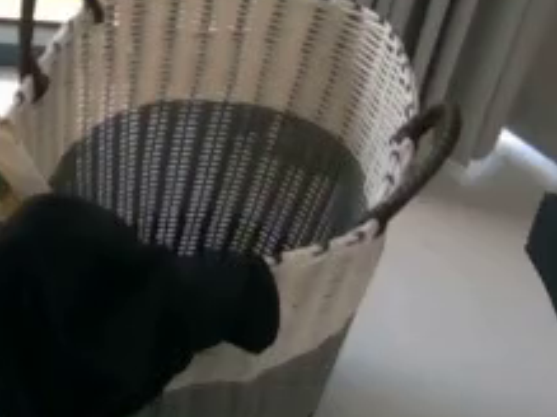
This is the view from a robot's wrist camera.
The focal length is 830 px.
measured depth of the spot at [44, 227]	18.7 inches
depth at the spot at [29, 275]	18.6 inches
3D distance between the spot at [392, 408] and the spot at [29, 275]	27.9 inches
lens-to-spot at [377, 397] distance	42.8 inches
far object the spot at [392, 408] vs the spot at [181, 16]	The spot at [392, 408]
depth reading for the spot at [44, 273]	18.7 inches
